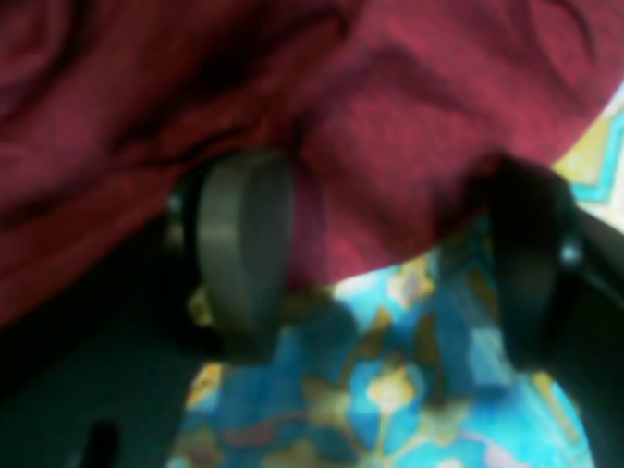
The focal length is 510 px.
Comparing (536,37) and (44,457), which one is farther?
(536,37)

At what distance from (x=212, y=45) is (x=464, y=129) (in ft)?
0.180

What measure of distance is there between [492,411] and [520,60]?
9.1 centimetres

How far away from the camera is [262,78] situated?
0.110 m

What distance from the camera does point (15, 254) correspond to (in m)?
0.121

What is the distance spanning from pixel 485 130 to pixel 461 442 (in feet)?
0.278

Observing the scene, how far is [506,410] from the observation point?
0.437ft

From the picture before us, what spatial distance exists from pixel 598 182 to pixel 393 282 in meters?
0.059

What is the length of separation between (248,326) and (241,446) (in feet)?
0.208

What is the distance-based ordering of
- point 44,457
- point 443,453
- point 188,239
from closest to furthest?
point 44,457
point 188,239
point 443,453

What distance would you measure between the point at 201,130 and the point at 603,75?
8.8 centimetres

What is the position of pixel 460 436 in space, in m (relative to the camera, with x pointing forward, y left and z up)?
(0.135, -0.041, -0.055)

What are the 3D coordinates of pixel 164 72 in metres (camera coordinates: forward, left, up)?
(0.105, 0.029, 0.033)

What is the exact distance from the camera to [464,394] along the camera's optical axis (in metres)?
0.133

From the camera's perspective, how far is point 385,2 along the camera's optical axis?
98 millimetres

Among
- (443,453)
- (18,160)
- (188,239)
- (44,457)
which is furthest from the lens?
(443,453)

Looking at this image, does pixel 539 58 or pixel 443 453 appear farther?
pixel 443 453

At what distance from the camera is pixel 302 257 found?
0.389 ft

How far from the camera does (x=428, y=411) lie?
13.4 centimetres

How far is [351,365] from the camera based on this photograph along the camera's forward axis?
0.134 m

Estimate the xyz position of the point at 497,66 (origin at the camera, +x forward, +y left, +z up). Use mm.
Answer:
(101, -39, 35)

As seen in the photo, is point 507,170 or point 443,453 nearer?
point 507,170

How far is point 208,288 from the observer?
8.7 cm
